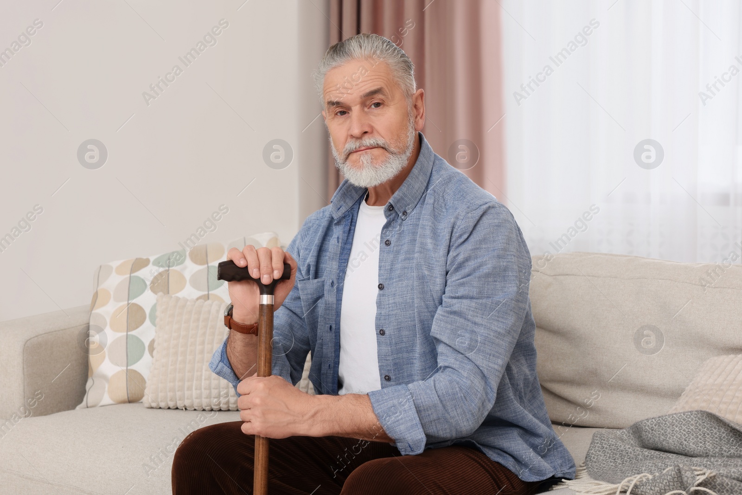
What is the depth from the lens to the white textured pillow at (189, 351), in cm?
195.2
